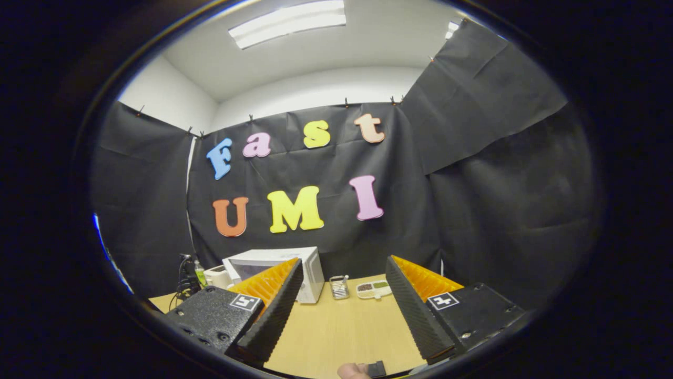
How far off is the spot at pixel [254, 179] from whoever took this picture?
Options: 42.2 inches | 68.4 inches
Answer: 42.2 inches
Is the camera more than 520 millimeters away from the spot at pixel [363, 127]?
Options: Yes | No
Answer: Yes
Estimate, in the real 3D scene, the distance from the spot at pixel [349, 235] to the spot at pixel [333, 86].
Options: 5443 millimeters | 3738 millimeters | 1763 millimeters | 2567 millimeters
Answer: 1763 millimeters
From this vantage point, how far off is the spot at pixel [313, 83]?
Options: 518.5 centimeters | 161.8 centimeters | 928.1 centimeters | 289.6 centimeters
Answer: 161.8 centimeters
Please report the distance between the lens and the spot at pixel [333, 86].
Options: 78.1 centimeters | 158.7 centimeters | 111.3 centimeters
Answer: 158.7 centimeters
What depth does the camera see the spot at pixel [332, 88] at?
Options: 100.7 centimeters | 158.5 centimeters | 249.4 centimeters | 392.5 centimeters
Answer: 158.5 centimeters
